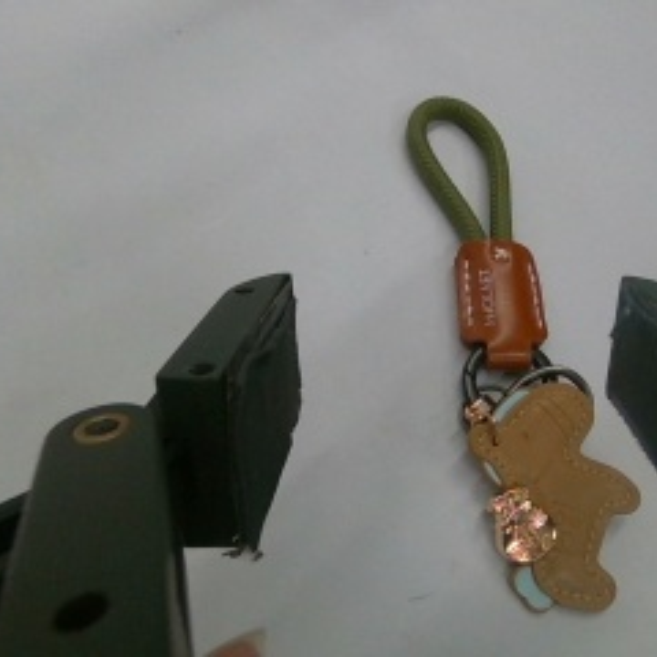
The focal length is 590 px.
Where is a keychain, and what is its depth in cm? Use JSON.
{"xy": [562, 494], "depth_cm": 15.3}
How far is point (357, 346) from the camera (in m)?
0.17
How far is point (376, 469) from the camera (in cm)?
15.4
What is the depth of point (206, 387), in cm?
7.4
